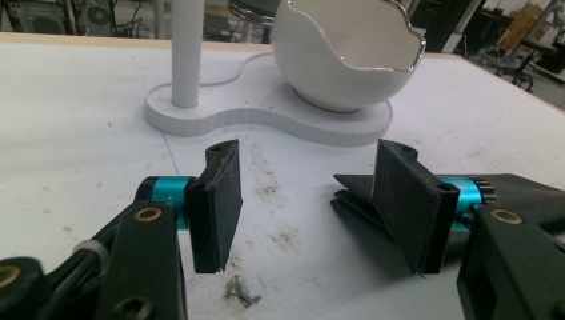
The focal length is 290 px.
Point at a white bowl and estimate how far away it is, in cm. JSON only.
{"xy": [348, 44], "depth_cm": 31.1}
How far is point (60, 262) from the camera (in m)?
0.132
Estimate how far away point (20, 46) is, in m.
0.259
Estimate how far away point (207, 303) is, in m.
0.135
